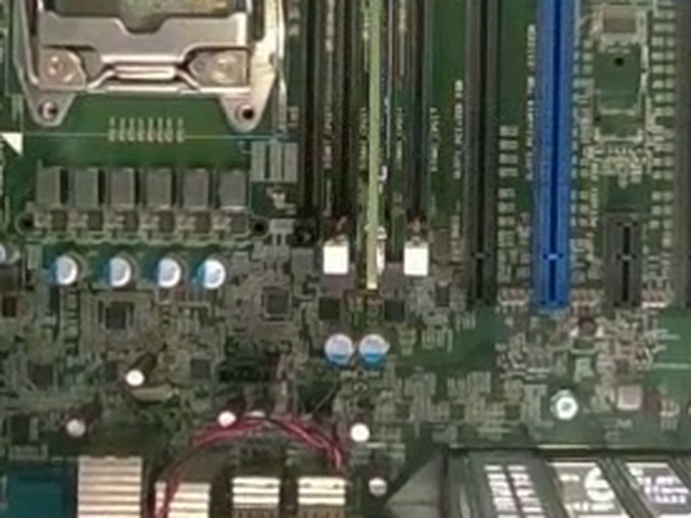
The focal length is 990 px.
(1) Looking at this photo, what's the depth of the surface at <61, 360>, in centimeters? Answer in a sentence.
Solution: The camera sees the surface at <61, 360> at a depth of 29.6 centimetres.
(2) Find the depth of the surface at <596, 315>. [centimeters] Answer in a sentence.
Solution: By my estimate, the surface at <596, 315> is 28.5 centimetres from the camera.
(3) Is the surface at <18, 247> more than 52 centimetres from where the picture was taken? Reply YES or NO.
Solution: NO
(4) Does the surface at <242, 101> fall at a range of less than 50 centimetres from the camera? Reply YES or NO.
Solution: YES
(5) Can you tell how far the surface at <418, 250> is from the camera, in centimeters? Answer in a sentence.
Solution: Relative to the camera, the surface at <418, 250> sits at a depth of 26.7 centimetres.
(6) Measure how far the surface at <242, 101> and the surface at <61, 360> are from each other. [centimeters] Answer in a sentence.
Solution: Measured in 3D, the distance from the surface at <242, 101> to the surface at <61, 360> is 9.1 centimetres.
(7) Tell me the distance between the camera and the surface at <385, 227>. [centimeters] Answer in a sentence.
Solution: From the viewpoint of this photo, the surface at <385, 227> is 28.3 centimetres away.
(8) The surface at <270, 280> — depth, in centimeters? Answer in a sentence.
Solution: The camera is separated from the surface at <270, 280> by 28.9 centimetres.
